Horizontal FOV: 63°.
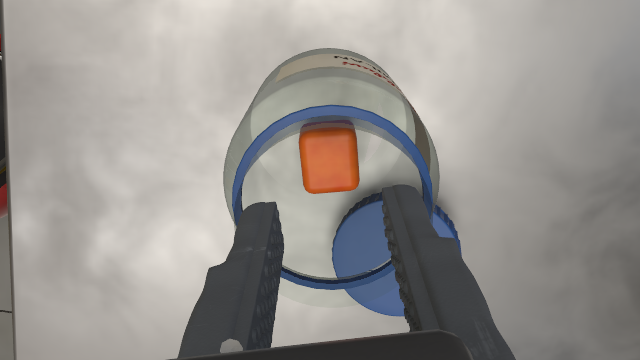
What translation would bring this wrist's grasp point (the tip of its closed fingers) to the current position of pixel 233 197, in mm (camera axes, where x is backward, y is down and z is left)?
(-7, -6, 33)

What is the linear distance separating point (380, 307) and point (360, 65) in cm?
13.9

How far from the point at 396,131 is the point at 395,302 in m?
0.142

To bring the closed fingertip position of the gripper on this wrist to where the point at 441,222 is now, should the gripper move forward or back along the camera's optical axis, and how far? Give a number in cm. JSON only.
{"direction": "forward", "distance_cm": 9.6}

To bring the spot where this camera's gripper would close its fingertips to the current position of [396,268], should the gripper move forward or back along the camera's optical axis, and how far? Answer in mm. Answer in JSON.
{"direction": "back", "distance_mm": 34}

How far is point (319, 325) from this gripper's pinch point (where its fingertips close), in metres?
0.168

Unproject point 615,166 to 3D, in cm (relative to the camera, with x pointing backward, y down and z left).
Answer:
(-28.0, -0.7, -15.8)

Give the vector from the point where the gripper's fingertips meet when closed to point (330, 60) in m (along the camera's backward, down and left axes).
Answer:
(-0.043, -0.060, 0.000)

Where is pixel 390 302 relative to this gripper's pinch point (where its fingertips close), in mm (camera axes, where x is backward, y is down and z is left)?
(-115, 54, -34)

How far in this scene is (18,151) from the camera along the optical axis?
11.01 inches

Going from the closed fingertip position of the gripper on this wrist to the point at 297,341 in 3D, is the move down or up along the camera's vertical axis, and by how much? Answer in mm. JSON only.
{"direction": "down", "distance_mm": 88}

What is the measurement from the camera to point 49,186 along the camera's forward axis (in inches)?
11.29

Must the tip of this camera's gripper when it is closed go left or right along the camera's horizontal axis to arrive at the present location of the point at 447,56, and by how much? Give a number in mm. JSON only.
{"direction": "right", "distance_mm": 60}

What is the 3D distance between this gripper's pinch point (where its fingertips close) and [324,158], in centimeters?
8.2

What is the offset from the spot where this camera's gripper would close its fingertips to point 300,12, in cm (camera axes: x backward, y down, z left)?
(-8.5, -9.3, 1.3)

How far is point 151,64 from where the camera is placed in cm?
26.2

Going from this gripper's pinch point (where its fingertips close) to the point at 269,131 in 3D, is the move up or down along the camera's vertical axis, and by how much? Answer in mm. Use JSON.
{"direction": "up", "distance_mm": 28}

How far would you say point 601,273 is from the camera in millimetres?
303

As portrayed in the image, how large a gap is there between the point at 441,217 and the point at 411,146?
108mm

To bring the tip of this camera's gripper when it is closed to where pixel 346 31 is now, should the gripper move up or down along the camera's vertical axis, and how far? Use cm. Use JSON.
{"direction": "up", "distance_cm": 8.5}
